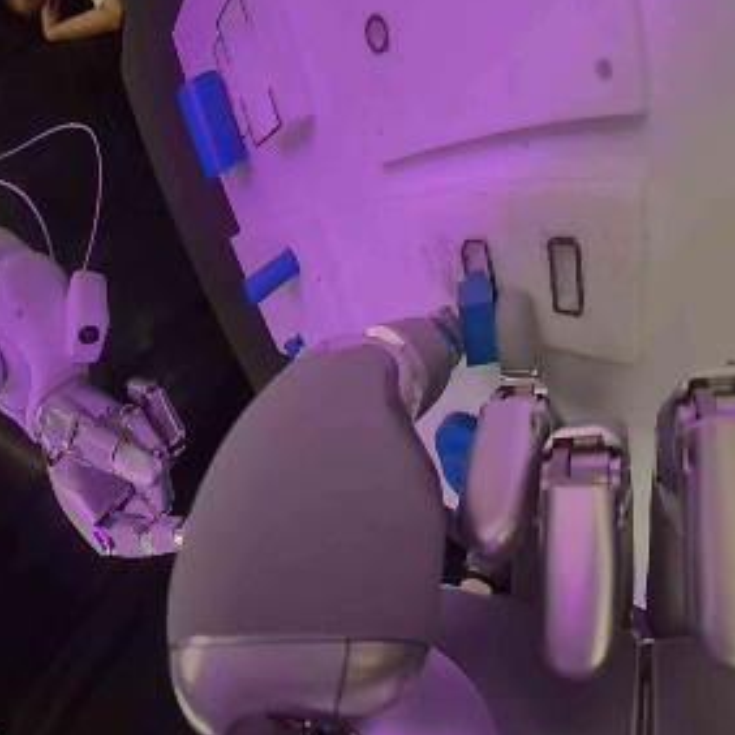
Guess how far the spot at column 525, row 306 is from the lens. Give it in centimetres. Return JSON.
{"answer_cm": 12}

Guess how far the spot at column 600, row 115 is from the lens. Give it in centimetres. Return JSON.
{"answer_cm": 7}

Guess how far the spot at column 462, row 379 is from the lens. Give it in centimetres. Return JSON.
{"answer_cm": 19}

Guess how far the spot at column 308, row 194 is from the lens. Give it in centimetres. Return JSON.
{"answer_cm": 21}

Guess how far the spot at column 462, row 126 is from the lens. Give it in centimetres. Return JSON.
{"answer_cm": 11}

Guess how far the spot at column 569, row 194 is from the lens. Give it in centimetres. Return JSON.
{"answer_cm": 9}

